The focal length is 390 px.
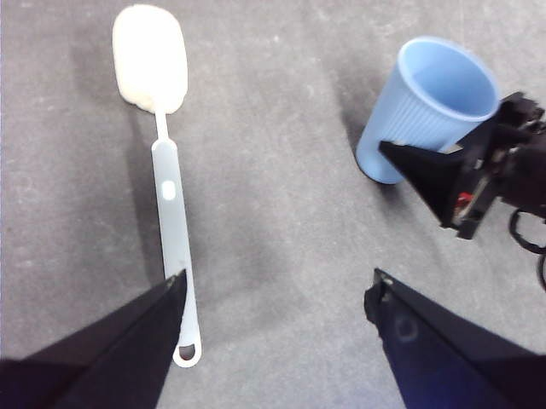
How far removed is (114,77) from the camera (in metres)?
0.336

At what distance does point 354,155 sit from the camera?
0.382 m

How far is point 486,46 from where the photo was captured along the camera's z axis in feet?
1.712

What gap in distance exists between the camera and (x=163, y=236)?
0.281 metres

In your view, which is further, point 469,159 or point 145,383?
point 469,159

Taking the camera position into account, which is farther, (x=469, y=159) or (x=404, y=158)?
(x=404, y=158)

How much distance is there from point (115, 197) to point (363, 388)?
238mm

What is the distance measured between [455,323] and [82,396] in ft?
0.272

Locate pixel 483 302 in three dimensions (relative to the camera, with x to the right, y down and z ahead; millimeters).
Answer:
(188, 91, 359)

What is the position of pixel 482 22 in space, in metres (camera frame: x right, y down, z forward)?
(0.282, -0.255, 0.541)

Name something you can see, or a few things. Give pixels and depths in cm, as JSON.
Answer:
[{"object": "cup", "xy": [427, 102], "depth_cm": 27.6}, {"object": "brush", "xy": [170, 214], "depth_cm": 28.4}]

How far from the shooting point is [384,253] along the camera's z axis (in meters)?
0.349

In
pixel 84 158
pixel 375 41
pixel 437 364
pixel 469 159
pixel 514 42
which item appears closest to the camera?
pixel 437 364

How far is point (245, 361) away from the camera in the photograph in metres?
0.277

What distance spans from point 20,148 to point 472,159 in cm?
32.9

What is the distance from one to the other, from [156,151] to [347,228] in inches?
6.88

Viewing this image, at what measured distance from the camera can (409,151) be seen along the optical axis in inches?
12.20

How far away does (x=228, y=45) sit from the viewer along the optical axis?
0.389m
